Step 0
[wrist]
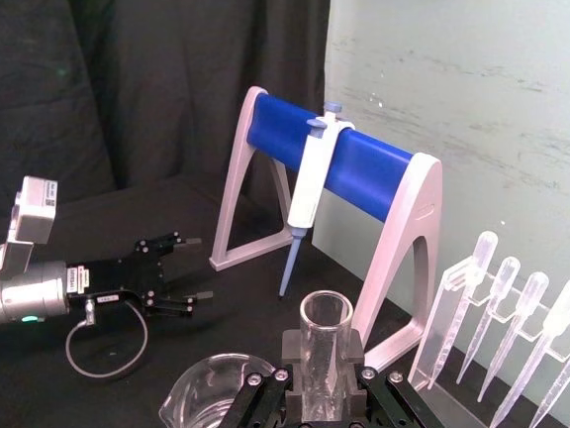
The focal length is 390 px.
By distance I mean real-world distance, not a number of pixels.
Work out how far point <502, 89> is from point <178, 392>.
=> Roughly 0.655 meters.
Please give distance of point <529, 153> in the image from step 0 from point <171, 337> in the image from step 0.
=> Somewhere around 0.625 meters.
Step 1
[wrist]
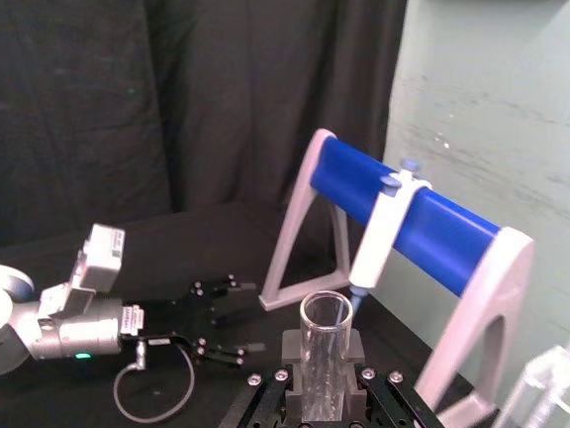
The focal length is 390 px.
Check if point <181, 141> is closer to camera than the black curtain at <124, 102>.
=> No.
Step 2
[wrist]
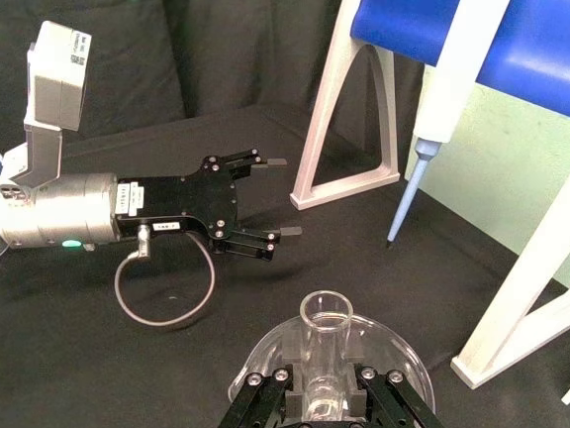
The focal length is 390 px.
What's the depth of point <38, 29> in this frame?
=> Depth: 0.563 meters.
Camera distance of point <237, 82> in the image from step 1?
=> Roughly 0.773 meters.
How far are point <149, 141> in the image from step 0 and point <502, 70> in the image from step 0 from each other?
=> Roughly 0.679 meters in a straight line.
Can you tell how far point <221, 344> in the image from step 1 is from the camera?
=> Depth: 0.539 meters.
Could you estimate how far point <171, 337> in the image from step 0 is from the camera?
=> Close to 0.501 meters.
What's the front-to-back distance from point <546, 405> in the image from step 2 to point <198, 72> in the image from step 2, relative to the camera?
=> Something like 0.418 meters.
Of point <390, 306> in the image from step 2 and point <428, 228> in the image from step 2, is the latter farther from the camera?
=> Yes.
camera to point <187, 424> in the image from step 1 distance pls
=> 0.433 meters or so.
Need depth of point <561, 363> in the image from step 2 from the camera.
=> Roughly 0.325 meters from the viewpoint.
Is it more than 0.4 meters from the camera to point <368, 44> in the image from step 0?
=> Yes.
